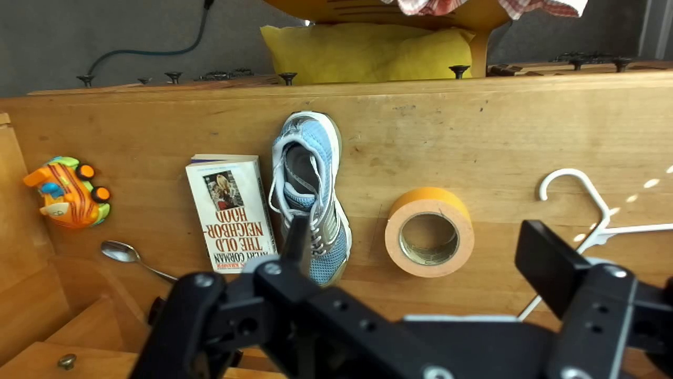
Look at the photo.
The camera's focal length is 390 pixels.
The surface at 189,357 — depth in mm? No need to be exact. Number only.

81

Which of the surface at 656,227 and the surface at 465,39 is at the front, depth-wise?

surface at 656,227

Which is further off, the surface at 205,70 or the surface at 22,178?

surface at 205,70

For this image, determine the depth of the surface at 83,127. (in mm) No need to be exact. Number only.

623

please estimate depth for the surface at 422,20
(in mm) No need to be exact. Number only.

707

